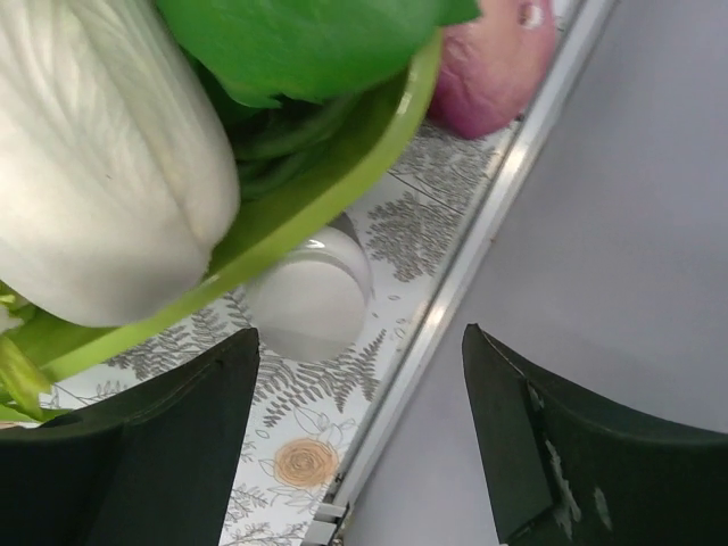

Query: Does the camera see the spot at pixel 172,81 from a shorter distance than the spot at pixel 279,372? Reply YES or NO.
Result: YES.
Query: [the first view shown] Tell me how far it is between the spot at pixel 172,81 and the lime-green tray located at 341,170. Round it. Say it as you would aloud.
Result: Six centimetres.
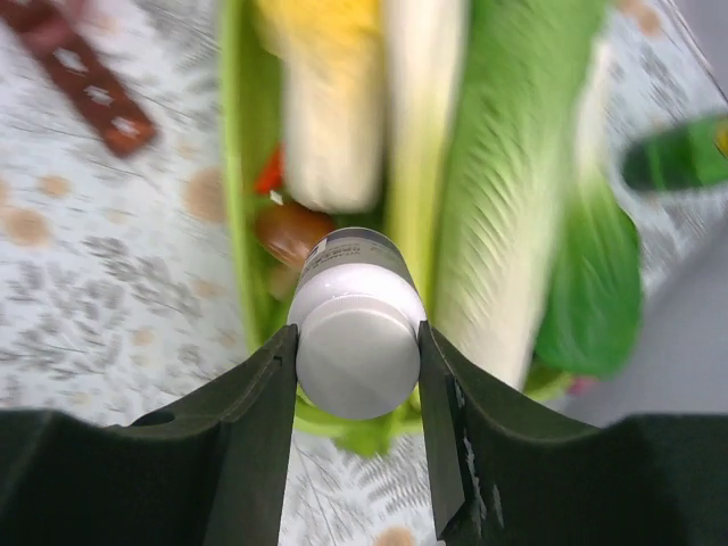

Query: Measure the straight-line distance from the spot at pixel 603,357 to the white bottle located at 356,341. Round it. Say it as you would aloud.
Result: Twenty-five centimetres.
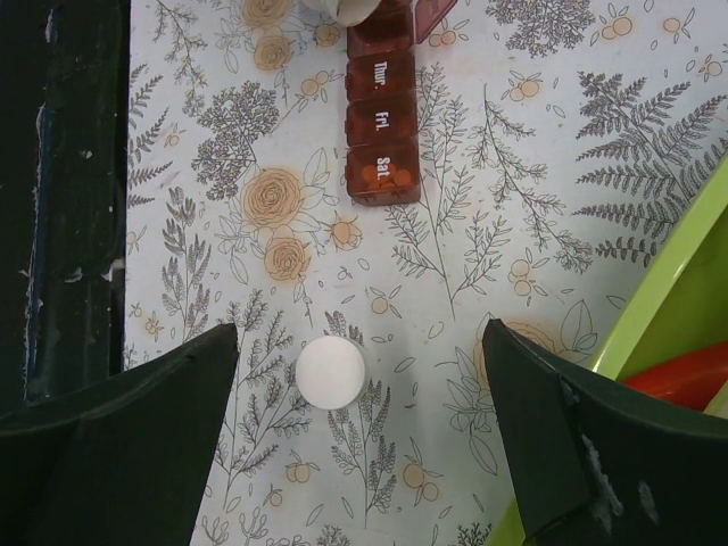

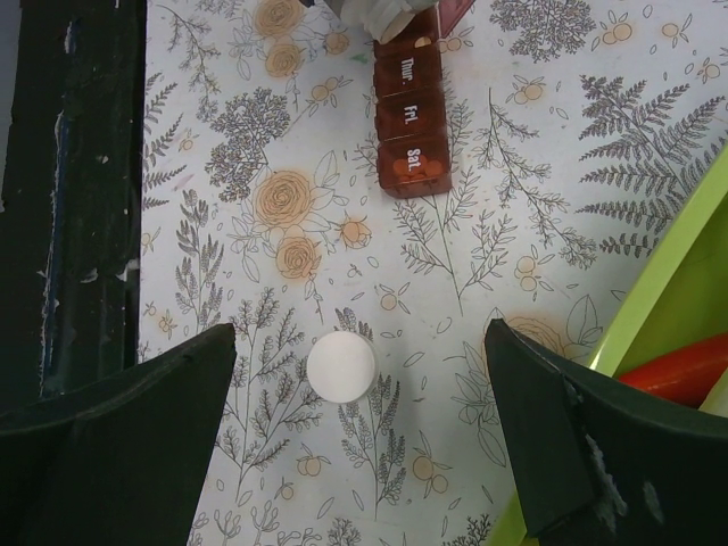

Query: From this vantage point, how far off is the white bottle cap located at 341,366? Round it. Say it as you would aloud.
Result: Twenty-four centimetres.
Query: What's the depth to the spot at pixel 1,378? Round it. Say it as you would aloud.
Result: Thirty-one centimetres.
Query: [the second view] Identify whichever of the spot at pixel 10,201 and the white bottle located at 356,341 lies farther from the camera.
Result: The spot at pixel 10,201.
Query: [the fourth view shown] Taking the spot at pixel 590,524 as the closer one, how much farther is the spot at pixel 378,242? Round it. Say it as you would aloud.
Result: Eighteen centimetres.
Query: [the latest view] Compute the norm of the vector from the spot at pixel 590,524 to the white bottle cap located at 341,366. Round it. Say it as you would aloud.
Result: Seventeen centimetres.
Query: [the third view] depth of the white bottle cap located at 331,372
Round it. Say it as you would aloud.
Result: Twenty-three centimetres.
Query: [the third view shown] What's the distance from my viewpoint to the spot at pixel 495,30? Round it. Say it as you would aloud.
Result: Twenty-six centimetres.
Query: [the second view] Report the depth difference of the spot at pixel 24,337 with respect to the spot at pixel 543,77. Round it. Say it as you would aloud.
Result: Ten centimetres.
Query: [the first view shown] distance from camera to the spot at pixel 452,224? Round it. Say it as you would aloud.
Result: Twenty-four centimetres.
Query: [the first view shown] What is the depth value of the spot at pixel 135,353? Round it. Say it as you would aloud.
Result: Twenty-four centimetres.
